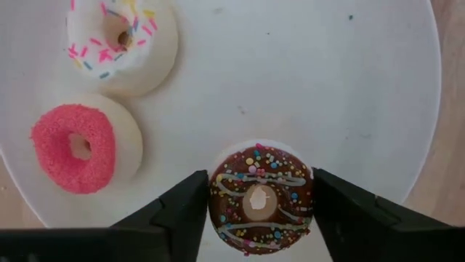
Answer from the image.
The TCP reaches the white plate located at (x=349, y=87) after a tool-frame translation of 42 mm to the right, 39 mm up and 10 mm forward.
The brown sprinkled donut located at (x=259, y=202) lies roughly 18 mm from the fingertips.
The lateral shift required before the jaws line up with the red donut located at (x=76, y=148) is 87 mm to the left.
